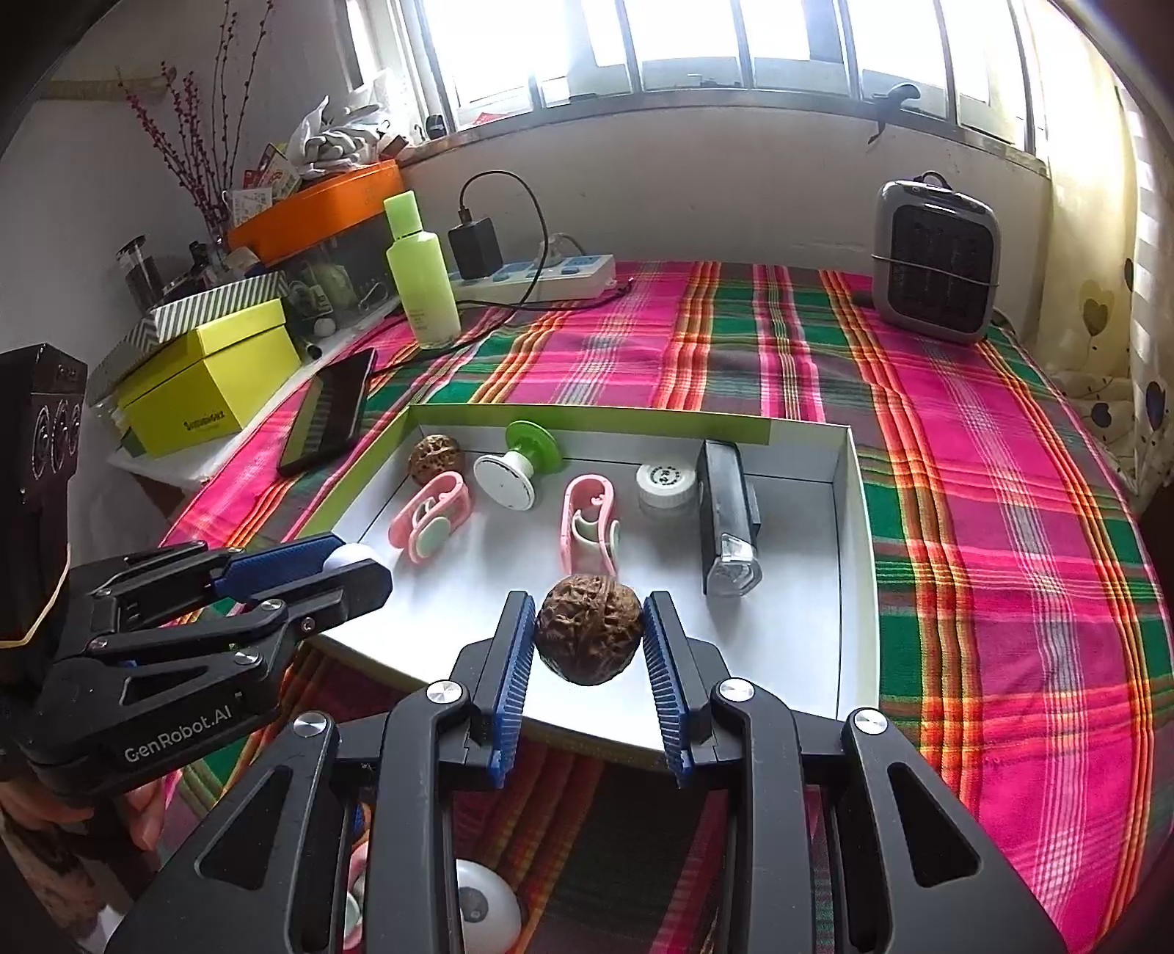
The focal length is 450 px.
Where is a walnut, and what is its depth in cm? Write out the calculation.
Location: (589, 639)
Endpoints: (563, 679), (614, 578)
Size in the image = √((614 - 563)² + (679 - 578)²) = 113 px
Physical size ≈ 3.0 cm
Depth = focal length · physical size / size in the image = 450 · 3.0 / 113 = 11.9 cm
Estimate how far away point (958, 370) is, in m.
0.25
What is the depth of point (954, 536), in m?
0.16
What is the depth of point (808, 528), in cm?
18.3
